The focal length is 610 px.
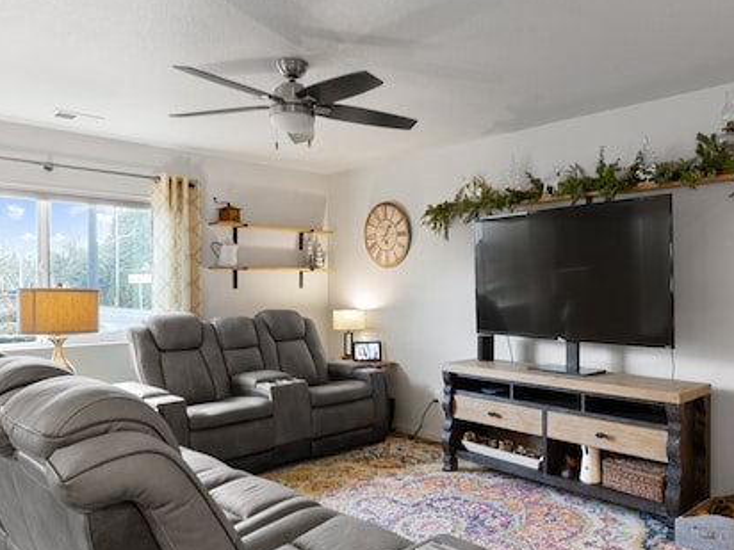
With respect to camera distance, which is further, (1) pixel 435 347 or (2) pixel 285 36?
(1) pixel 435 347

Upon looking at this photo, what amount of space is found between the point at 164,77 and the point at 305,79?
0.77 metres

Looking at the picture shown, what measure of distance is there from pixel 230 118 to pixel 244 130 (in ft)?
1.06

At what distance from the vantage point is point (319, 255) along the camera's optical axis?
5.93 metres

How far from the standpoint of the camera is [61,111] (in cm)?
403

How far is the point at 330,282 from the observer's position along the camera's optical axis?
6077 mm

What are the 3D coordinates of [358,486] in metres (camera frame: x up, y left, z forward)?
(-1.36, 0.05, 3.84)

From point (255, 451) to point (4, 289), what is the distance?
7.04 feet

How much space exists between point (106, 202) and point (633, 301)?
12.6 feet

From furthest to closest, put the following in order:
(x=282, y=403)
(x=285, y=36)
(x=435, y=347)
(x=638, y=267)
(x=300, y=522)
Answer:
1. (x=435, y=347)
2. (x=282, y=403)
3. (x=638, y=267)
4. (x=285, y=36)
5. (x=300, y=522)

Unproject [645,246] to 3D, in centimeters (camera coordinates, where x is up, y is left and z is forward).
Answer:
(16, -158, 347)

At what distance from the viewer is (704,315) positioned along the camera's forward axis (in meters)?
3.51

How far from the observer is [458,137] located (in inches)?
185

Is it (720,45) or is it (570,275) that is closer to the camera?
(720,45)

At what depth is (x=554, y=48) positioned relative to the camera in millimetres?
2965

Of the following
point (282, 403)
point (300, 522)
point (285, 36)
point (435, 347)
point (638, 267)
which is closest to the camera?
point (300, 522)

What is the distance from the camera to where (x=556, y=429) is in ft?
11.8

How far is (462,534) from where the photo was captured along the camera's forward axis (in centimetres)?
315

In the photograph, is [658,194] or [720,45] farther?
[658,194]

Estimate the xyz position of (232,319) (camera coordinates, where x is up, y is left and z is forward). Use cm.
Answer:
(-36, 107, 484)

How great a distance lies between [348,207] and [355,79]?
3296mm

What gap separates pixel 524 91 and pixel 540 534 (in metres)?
2.46

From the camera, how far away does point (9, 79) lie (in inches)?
134
